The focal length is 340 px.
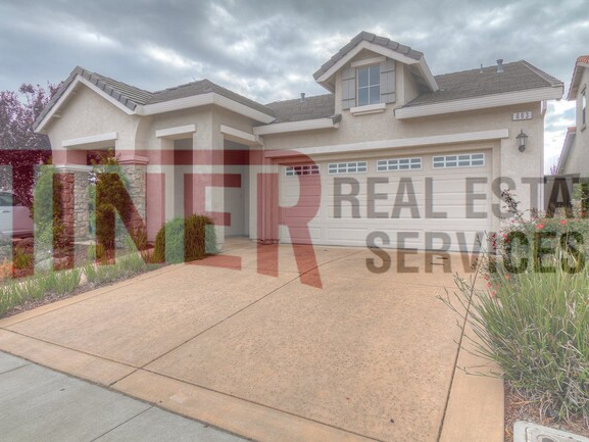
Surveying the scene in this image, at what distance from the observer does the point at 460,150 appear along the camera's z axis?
7973 mm

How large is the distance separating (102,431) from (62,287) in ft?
13.2

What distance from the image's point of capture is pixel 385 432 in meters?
2.25

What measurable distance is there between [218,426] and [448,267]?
536cm

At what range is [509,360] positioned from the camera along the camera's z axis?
8.63ft

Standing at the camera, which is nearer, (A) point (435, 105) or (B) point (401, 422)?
(B) point (401, 422)

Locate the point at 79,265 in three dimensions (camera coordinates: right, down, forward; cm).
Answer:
(-461, 96, 741)

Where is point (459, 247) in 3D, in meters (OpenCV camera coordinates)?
(3.95, 0.63, 8.03)

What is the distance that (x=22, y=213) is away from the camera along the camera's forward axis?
11.5 m

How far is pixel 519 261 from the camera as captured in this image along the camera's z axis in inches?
158

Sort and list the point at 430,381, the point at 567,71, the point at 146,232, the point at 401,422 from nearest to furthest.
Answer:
1. the point at 401,422
2. the point at 430,381
3. the point at 146,232
4. the point at 567,71

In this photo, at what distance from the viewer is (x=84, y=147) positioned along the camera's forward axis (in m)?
11.0

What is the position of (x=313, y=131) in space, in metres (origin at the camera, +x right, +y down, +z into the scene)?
(0.54, -2.48, 9.37)

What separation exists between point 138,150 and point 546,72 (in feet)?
35.5

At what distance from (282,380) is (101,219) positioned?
788cm

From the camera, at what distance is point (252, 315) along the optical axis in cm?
432

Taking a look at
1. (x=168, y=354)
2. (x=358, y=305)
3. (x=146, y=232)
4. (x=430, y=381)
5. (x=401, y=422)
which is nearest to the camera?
(x=401, y=422)

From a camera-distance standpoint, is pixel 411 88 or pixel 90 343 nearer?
pixel 90 343

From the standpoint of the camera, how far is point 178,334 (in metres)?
3.93

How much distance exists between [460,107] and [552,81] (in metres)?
1.82

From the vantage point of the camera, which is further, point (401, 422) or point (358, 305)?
point (358, 305)

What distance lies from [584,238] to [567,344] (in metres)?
2.77

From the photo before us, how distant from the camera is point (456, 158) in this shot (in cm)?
807
